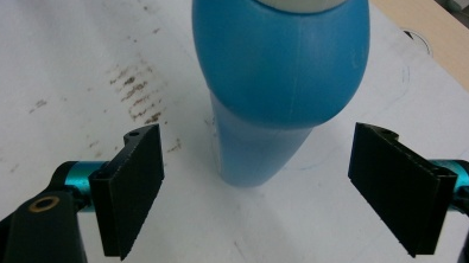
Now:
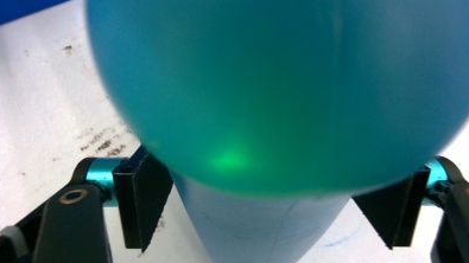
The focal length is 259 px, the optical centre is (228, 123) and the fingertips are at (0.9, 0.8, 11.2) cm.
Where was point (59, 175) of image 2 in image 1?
[95, 103]
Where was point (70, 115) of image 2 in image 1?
[97, 51]
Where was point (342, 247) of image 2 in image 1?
[311, 171]
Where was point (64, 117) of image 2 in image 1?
[92, 53]
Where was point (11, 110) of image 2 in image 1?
[43, 42]
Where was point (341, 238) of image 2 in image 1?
[311, 165]
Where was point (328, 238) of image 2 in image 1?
[302, 163]
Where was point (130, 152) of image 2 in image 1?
[151, 87]
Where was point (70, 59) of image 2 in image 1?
out of view
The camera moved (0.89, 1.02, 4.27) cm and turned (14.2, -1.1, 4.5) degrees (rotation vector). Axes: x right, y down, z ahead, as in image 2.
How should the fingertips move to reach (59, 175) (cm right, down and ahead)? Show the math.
Match in image 1: (95, 103)
Lens distortion: small
With the camera's turn undone = (95, 103) rotated by (-14.2, 1.1, -4.5) degrees = (100, 178)
Parallax in x = 100 − 59 = 41 px
Pixels from centre = 100 − 228 = -128 px
Depth = (focal length × move right − pixels from centre × move ahead) ÷ parallax = (259 × 0.89 − (-128) × 4.27) ÷ 41 = (230.51 − (-546.56)) ÷ 41 = 777.07 ÷ 41 = 19.0 cm
Right of the camera = (x − centre x) × depth ÷ focal length = (59 − 228) × 19.0 ÷ 259 = -12.4 cm
Down from the camera = (y − centre y) × depth ÷ focal length = (175 − 123) × 19.0 ÷ 259 = 3.8 cm
Offset = (right, down, depth) − fingertips = (-12.4, 3.8, 19.0) − (0.9, 0.8, 11.2) = (-13.3, 3.0, 7.8) cm
Between the fingers? no
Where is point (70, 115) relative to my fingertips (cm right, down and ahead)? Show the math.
Match in image 1: (97, 51)
Lens distortion: small
With the camera's turn undone = (97, 51) rotated by (-14.2, 1.1, -4.5) degrees = (105, 127)
Parallax in x = 105 − 70 = 35 px
Pixels from centre = 105 − 228 = -123 px
Depth = (focal length × move right − pixels from centre × move ahead) ÷ parallax = (259 × 0.89 − (-123) × 4.27) ÷ 35 = (230.51 − (-525.21)) ÷ 35 = 755.72 ÷ 35 = 21.6 cm
Right of the camera = (x − centre x) × depth ÷ focal length = (70 − 228) × 21.6 ÷ 259 = -13.2 cm
Down from the camera = (y − centre y) × depth ÷ focal length = (115 − 123) × 21.6 ÷ 259 = -0.7 cm
Offset = (right, down, depth) − fingertips = (-13.2, -0.7, 21.6) − (0.9, 0.8, 11.2) = (-14.1, -1.5, 10.4) cm
Between the fingers? no
